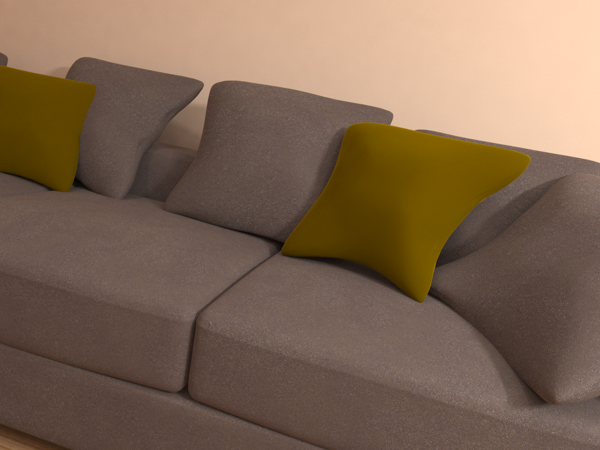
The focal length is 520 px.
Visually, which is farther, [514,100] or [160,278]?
[514,100]

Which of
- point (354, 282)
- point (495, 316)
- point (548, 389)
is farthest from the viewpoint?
point (354, 282)

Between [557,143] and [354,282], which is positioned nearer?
[354,282]

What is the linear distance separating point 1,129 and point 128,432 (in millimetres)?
1410

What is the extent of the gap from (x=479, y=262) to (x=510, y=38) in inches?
50.1

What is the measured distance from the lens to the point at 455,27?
230cm

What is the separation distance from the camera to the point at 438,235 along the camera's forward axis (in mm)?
1523

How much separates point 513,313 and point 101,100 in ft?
6.00

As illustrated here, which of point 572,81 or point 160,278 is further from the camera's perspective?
point 572,81

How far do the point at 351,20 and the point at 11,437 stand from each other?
6.88ft

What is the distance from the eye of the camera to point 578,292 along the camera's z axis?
1.15m

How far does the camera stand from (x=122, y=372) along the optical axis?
1.31m

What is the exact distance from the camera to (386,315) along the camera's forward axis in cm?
136

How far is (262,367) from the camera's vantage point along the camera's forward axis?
1.20 meters

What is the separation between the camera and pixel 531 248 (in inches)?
53.5

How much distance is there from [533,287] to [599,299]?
16 centimetres

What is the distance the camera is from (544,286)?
124cm

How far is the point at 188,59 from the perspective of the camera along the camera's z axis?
2.64 m

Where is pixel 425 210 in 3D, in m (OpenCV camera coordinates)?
(0.36, -0.04, 1.52)

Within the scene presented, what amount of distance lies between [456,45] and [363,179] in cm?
107

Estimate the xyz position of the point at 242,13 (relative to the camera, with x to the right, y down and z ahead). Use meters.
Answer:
(-0.28, -1.03, 2.53)

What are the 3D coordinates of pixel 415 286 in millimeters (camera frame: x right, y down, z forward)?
(327, 176, 1478)

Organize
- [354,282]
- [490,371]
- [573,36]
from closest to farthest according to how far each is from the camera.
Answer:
[490,371] < [354,282] < [573,36]
